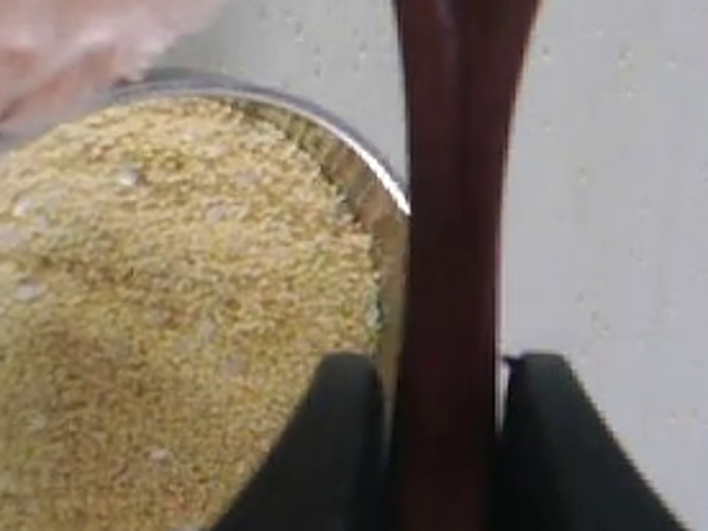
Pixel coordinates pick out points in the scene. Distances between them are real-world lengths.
Q1. What's the as-the-crow-flies distance from the spot at (437, 324) to the spot at (60, 268)? Round it.
A1. 14 centimeters.

Q2. Which one is more in the foreground, the spot at (404, 398) or the spot at (60, 268)?
A2. The spot at (404, 398).

Q3. the spot at (491, 478) or the spot at (183, 380) nearer to camera
A3. The spot at (491, 478).

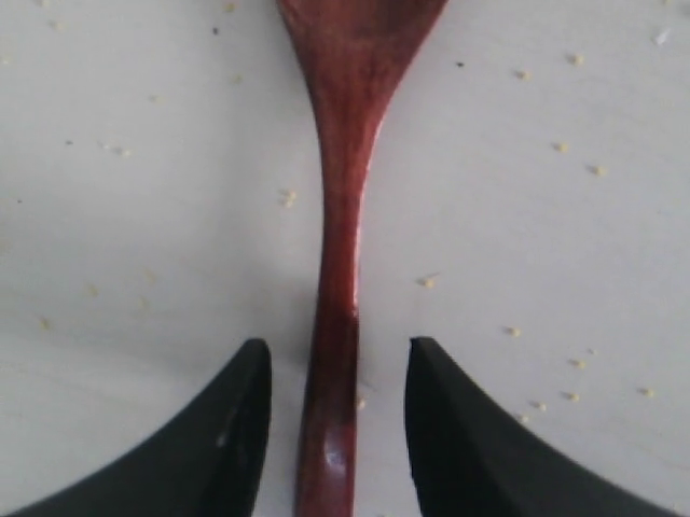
Q4. What's the as-the-crow-flies distance from the spot at (129, 105) to the spot at (363, 464)? Round it.
A4. 11 centimeters.

Q5. Which one is more in the foreground, the spot at (137, 122) or the spot at (399, 500)?
A5. The spot at (137, 122).

Q6. the spot at (363, 464) or the spot at (637, 109) nearer to camera
A6. The spot at (637, 109).

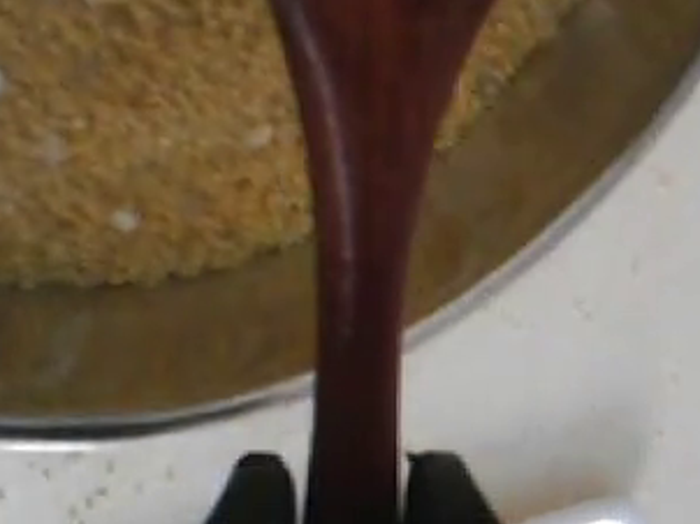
Q7. What's the as-the-crow-flies distance from the spot at (52, 249) to the spot at (599, 362)? Round it.
A7. 19 centimeters.

Q8. the spot at (207, 416) or the spot at (599, 362) nearer to camera
A8. The spot at (207, 416).

